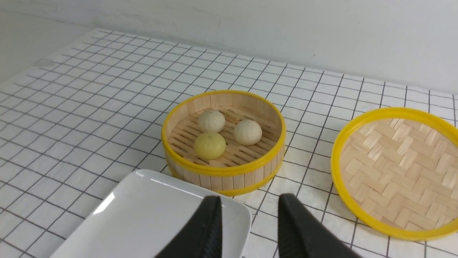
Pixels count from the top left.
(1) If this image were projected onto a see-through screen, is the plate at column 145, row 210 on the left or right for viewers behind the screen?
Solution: right
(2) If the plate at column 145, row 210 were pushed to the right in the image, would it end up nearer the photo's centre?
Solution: yes
